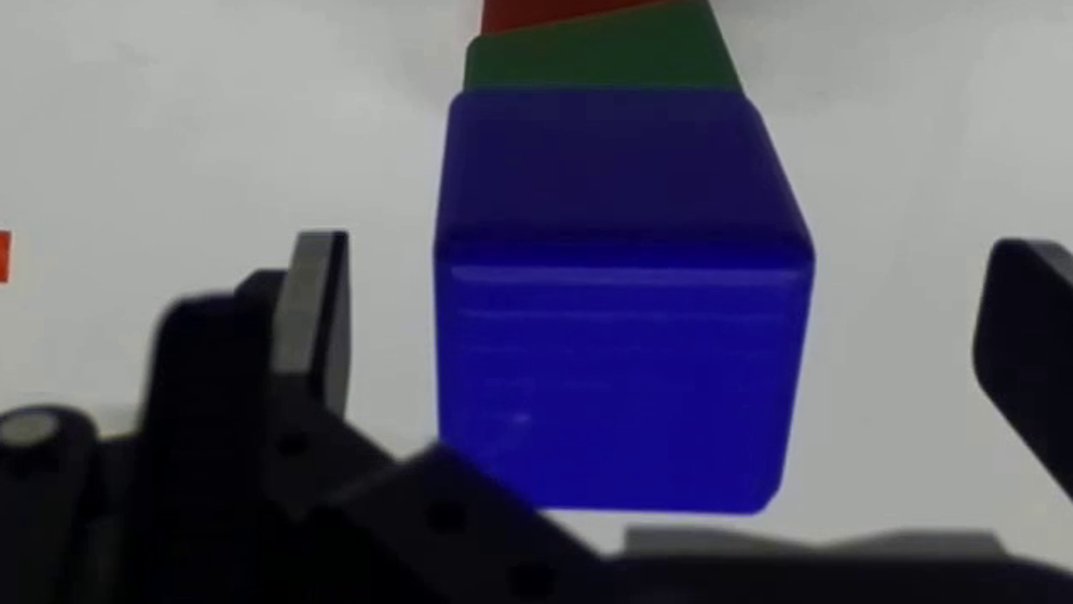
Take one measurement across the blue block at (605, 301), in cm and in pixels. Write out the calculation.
Physical span ≈ 4.9 cm
Opposite edges: (436, 301), (807, 301)
Span in the image = 807 - 436 = 371 px
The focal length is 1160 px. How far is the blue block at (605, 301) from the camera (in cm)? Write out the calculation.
Distance = focal length × physical span / span in the image = 1160 × 4.9 / 371 = 15.3 cm
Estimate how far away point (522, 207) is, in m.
0.157
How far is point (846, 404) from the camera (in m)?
0.350
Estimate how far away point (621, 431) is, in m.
0.163
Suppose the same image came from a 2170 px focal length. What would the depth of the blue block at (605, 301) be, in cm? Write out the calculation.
Distance = focal length × physical span / span in the image = 2170 × 4.9 / 371 = 28.7 cm
